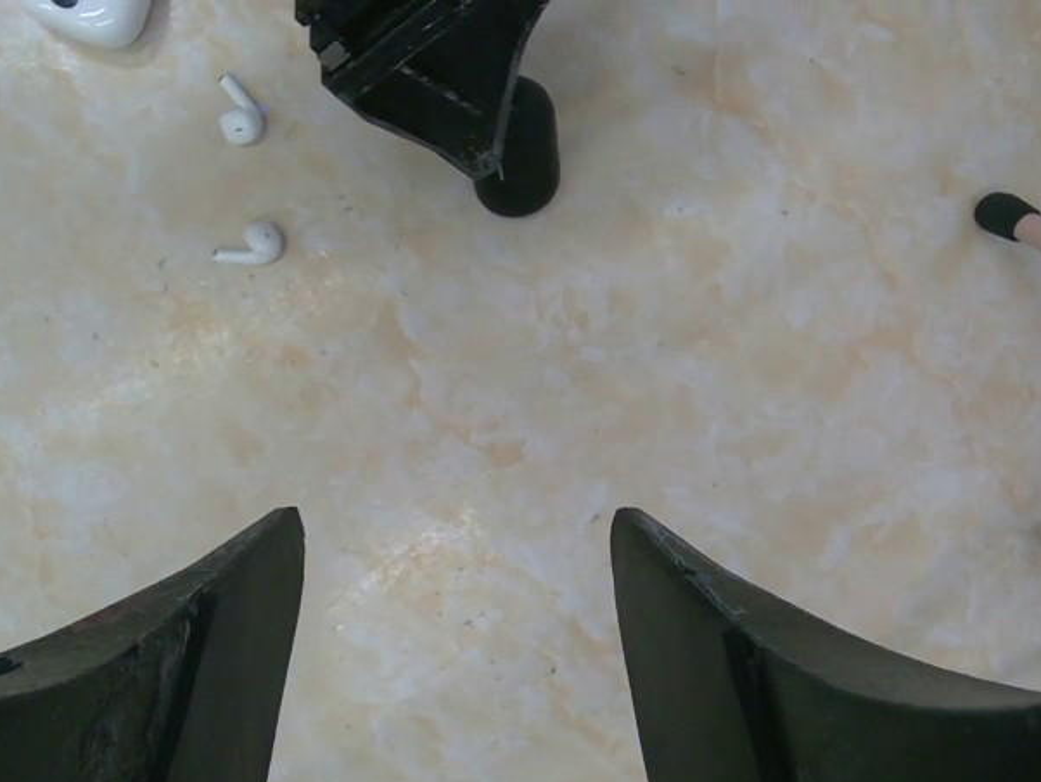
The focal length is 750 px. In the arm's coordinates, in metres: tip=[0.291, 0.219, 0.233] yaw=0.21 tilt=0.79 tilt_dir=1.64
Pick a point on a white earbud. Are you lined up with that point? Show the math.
White earbud: pixel (241, 121)
Spot straight below the gripper: (402, 422)
Offset right in the picture ~ -0.071 m
Offset up in the picture ~ 0.135 m
Picture right, in the arm's axes = (cos(yaw), sin(yaw)) = (cos(0.21), sin(0.21)) = (0.978, 0.208)
Picture up, in the arm's axes = (-sin(yaw), cos(yaw)) = (-0.208, 0.978)
Move = offset right * picture right + offset up * picture up = -0.071 * (0.978, 0.208) + 0.135 * (-0.208, 0.978) = (-0.098, 0.117) m
Target = tip + move = (0.291, 0.219) + (-0.098, 0.117) = (0.193, 0.336) m
Length of the move = sqrt((-0.098)**2 + 0.117**2) = 0.153 m
Lined up (within 0.02 m)? 0.153 >= 0.02, so no
